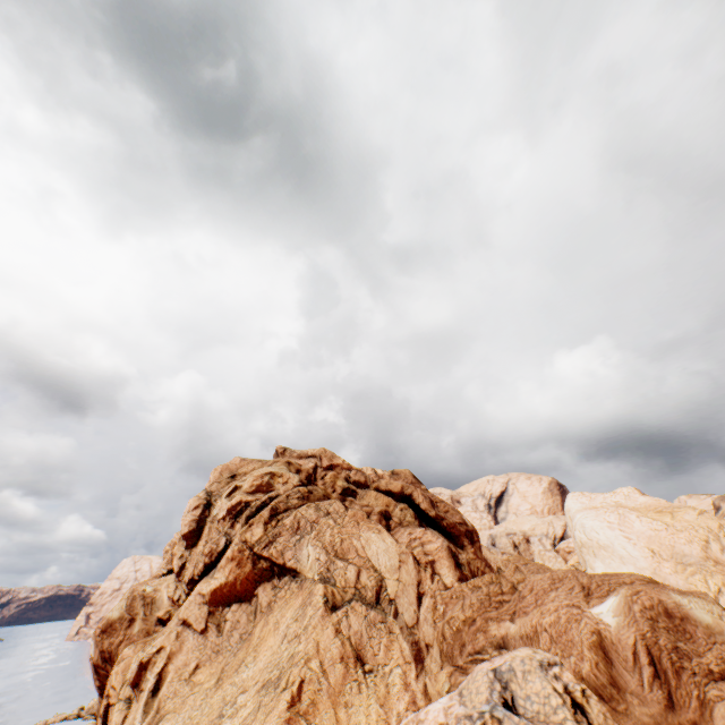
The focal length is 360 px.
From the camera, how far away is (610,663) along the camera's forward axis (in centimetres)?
1783

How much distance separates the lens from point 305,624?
23250 millimetres

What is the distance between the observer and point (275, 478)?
110 ft

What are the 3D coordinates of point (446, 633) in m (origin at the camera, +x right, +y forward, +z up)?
(5.82, 25.02, -18.72)

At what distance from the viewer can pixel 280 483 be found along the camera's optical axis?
33.4 m

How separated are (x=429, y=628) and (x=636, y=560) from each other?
16479mm

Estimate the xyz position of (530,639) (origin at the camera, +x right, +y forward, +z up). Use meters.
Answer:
(9.55, 20.58, -15.72)

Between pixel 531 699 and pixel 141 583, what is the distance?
41366mm

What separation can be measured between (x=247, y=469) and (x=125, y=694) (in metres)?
17.2

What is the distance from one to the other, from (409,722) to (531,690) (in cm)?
605

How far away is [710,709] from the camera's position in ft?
52.1

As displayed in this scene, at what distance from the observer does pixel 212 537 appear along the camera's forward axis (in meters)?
29.4

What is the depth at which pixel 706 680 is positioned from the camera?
54.4 feet

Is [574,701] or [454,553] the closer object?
[574,701]

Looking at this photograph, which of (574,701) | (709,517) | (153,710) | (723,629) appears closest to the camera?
(574,701)

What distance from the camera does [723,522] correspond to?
2625cm

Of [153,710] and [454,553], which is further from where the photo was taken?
[454,553]

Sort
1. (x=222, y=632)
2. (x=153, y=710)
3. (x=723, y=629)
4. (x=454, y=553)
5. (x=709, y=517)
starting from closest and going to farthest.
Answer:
(x=723, y=629) < (x=153, y=710) < (x=222, y=632) < (x=709, y=517) < (x=454, y=553)

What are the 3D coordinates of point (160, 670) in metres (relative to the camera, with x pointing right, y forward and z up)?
(-12.62, 22.62, -19.20)

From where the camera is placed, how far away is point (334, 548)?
2836 cm

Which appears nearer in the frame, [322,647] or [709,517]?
[322,647]

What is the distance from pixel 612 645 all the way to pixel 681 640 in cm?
325

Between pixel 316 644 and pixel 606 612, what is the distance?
1649 cm
